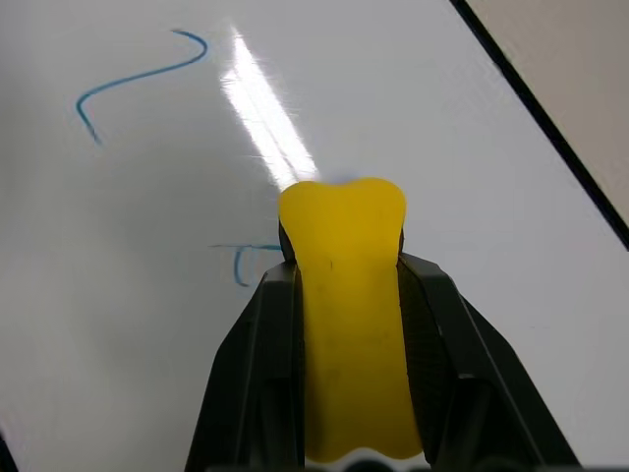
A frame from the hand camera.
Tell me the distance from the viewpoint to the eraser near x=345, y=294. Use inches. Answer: 3.5 in
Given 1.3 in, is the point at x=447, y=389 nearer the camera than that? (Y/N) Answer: N
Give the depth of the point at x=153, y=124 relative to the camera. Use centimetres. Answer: 13.1 cm
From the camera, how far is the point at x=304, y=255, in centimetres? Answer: 9.3 cm
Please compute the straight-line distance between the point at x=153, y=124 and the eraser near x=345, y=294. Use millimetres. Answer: 90 mm
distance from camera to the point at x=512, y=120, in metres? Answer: 0.138 m
